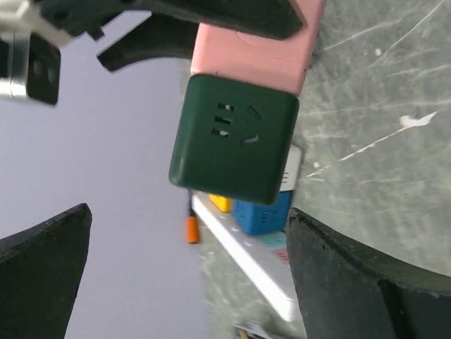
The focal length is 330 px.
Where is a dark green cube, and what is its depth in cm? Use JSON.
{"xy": [239, 114], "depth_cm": 16.1}
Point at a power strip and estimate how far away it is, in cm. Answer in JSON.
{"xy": [257, 252], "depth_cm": 41.2}
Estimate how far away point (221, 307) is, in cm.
67.3
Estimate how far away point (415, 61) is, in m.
0.289
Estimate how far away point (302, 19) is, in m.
0.163
